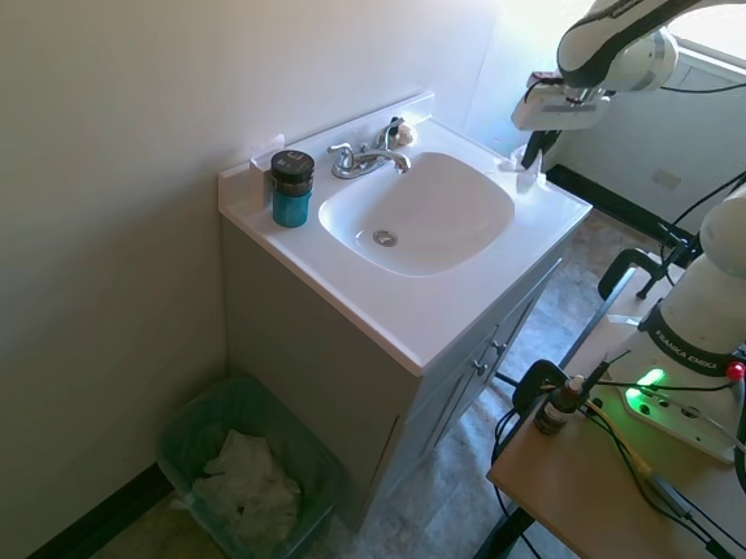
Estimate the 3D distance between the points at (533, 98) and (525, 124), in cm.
4.7
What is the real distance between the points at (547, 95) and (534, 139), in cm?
11.8
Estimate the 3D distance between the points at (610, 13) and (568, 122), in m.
0.271
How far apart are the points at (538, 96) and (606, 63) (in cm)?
16.2
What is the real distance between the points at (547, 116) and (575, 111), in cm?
6.5
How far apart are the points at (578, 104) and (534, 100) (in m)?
0.091
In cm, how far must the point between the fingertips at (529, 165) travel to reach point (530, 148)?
4.4
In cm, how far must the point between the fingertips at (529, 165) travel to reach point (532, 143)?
5.5
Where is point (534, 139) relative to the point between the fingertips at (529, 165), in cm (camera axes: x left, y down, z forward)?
0.8, -4.2, -5.0
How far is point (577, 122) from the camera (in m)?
0.955
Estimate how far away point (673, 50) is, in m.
0.748
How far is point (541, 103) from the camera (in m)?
0.877
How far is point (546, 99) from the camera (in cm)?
87.5
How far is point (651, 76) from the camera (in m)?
0.753
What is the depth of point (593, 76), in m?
0.728
